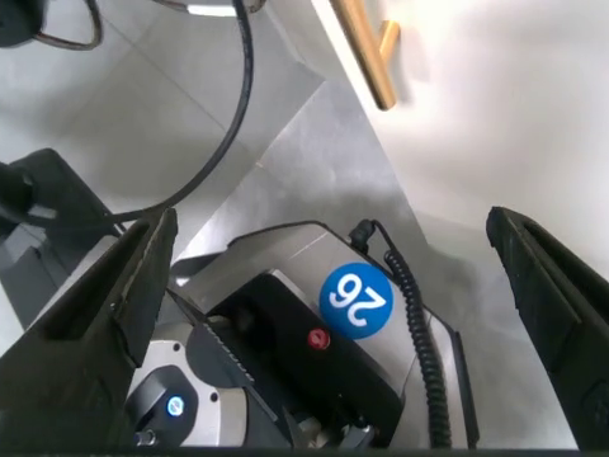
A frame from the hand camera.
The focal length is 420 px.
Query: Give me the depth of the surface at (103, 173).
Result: 73.7 centimeters
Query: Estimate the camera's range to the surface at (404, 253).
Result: 77.4 centimeters
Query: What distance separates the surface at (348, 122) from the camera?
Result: 89.2 centimeters
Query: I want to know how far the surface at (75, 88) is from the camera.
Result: 62.2 centimeters
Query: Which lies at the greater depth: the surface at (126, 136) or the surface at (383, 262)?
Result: The surface at (126, 136)
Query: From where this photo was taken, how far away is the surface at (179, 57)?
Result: 69.6 centimeters
